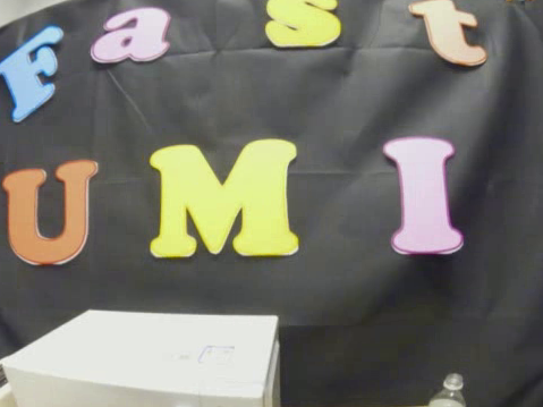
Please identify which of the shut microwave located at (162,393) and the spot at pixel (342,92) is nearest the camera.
the shut microwave located at (162,393)
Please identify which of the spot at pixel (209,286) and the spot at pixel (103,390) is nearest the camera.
the spot at pixel (103,390)
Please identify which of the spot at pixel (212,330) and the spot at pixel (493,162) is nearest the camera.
the spot at pixel (212,330)
